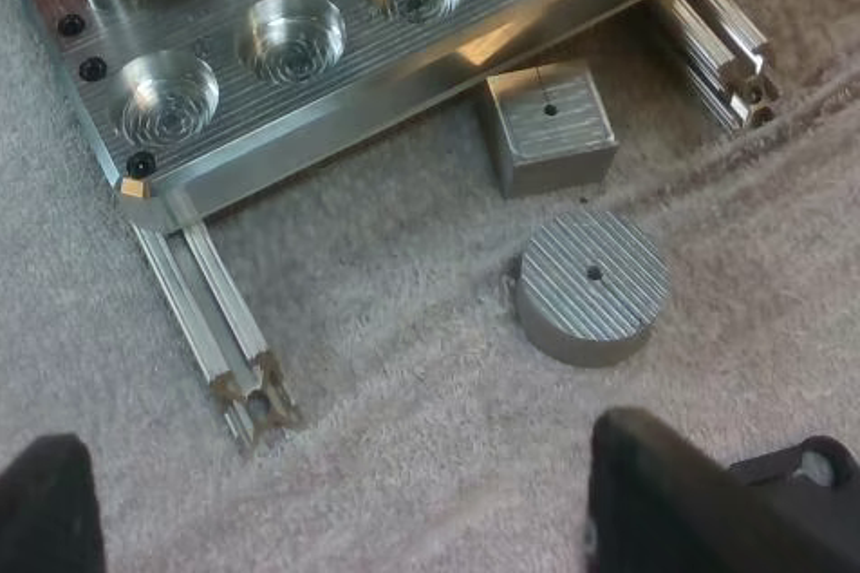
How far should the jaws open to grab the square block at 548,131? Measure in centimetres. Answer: about 4.5 centimetres
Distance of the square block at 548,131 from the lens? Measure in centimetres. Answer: about 40.8 centimetres
